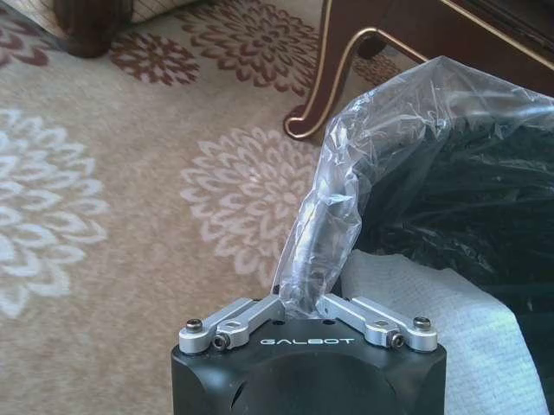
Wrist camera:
What's the depth of the point at (x=138, y=124) in this frame in cm? Format: JSON
=> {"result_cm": 69.9}
Of the point at (x=129, y=77) and the point at (x=196, y=243), which one is farther from the camera? Format: JSON
=> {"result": "point at (x=129, y=77)"}
which is deeper the point at (x=95, y=166) or the point at (x=8, y=190)
Format: JSON
=> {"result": "point at (x=95, y=166)"}
How far back from the lens is the point at (x=311, y=125) in cm? Format: JSON
=> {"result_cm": 81.5}
What depth does the camera see the point at (x=171, y=88) at in cm? Format: JSON
=> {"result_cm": 80.2}
How much distance lies between the point at (x=311, y=125) and the point at (x=196, y=243), point to point in cm? Format: JSON
=> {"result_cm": 40.9}
